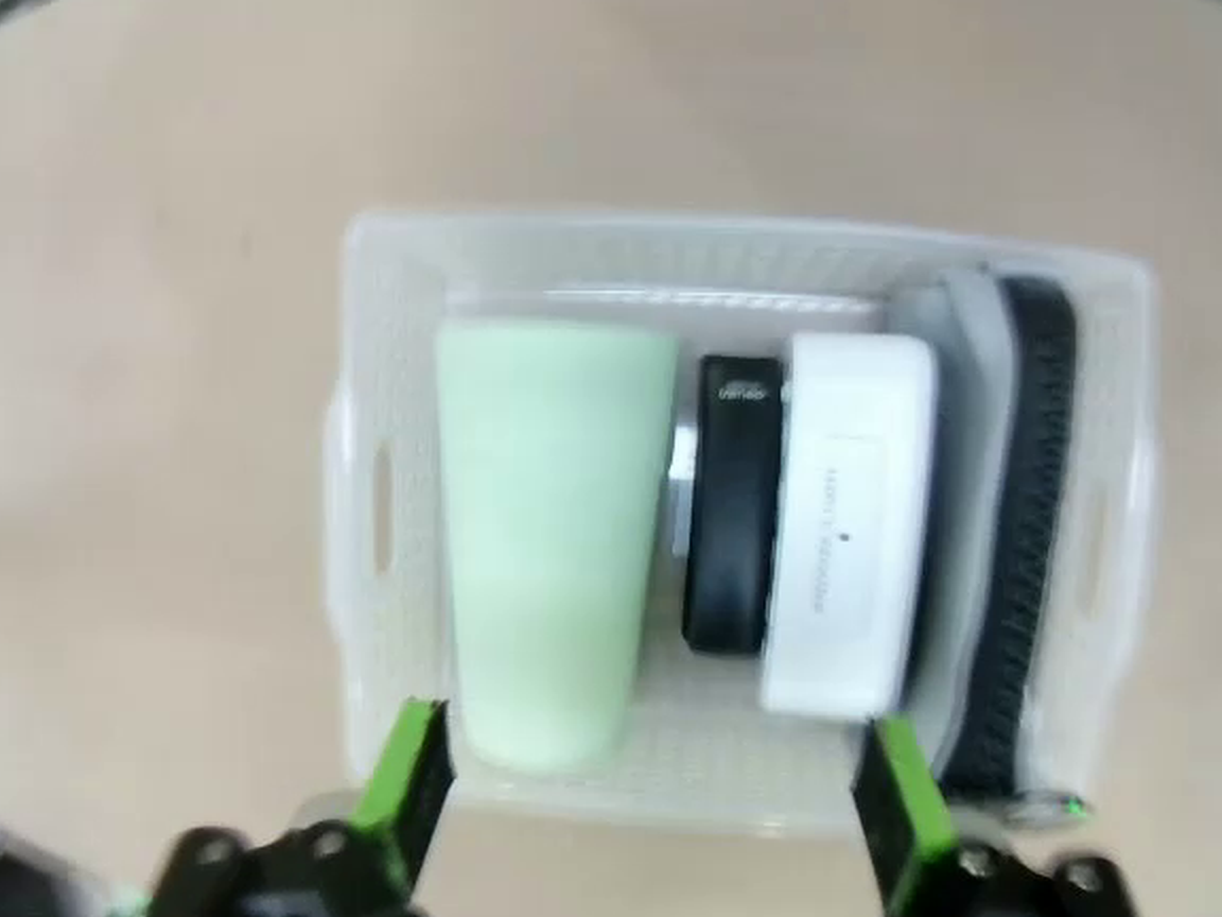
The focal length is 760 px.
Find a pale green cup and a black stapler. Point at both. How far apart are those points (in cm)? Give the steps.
Pale green cup: pixel (544, 533), depth ≈ 26.0 cm
Black stapler: pixel (732, 502), depth ≈ 27.6 cm
Gap in the image plane ≈ 6.8 cm
Depth gap = 27.6 − 26.0 = 1.6 cm
Total distance = √(gap in the image plane² + depth gap²) = √(6.8² + 1.6²) = 7.0 cm
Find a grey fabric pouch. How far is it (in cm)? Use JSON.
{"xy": [976, 521], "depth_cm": 20.8}
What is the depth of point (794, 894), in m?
0.33
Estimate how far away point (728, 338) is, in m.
0.31
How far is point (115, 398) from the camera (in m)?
0.35
